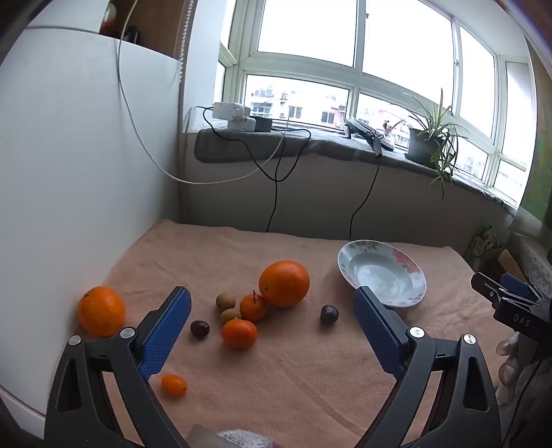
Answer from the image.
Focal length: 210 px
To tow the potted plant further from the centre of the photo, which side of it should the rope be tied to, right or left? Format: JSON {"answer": "right"}
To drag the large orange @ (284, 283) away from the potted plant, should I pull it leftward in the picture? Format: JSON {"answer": "yes"}
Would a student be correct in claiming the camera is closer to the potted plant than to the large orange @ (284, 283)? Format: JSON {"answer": "no"}
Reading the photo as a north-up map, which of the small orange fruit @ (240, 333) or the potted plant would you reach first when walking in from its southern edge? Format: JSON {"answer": "the small orange fruit"}
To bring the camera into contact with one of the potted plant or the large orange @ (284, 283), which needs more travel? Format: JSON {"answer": "the potted plant"}
